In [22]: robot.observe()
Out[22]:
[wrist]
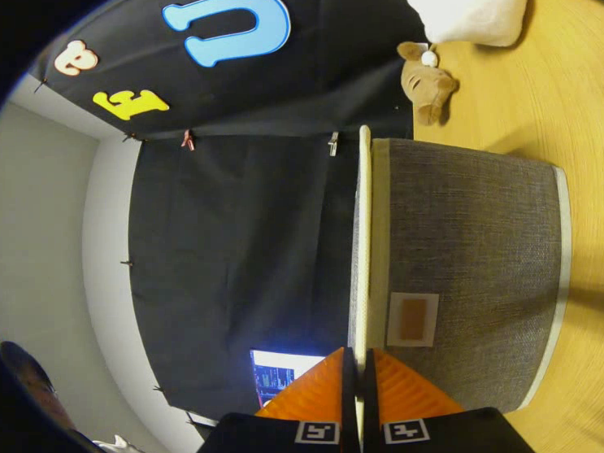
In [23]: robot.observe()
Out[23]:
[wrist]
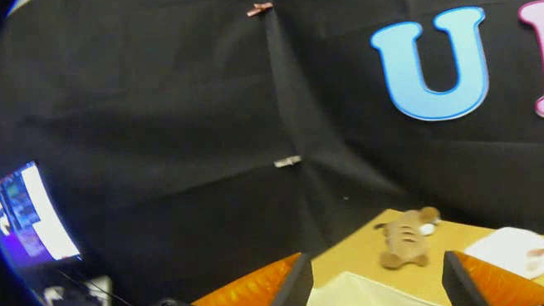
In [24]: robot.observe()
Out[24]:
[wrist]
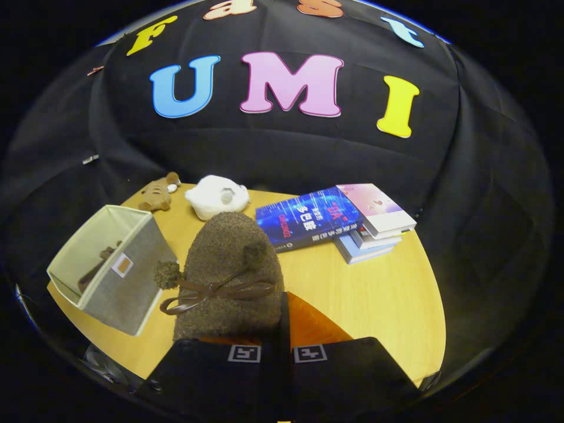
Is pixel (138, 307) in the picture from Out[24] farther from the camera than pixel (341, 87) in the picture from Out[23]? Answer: no
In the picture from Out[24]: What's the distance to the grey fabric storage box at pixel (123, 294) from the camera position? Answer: 22.0 cm
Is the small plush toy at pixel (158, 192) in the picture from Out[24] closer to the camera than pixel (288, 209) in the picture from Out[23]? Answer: yes
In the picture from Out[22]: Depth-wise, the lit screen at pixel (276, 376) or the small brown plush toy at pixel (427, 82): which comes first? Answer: the small brown plush toy
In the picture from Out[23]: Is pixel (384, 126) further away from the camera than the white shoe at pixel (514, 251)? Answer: yes
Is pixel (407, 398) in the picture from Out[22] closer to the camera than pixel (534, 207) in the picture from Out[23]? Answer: yes
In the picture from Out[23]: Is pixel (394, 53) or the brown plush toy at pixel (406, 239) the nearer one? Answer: the brown plush toy at pixel (406, 239)
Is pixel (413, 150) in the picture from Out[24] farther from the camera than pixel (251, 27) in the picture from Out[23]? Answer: no
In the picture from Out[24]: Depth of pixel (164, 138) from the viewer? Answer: 66.7 cm
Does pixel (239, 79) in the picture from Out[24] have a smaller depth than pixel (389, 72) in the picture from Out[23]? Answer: yes
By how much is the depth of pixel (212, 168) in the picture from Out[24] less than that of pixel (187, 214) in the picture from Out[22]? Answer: 49.7 cm
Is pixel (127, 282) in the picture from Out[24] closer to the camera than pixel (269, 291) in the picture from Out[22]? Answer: yes
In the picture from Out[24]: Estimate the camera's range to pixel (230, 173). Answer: 75.5 cm
